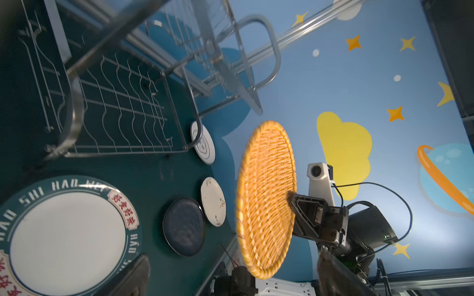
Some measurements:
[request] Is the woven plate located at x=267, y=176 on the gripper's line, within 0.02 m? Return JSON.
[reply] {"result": false}
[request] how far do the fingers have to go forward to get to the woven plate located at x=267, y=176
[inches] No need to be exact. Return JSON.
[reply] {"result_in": 5}
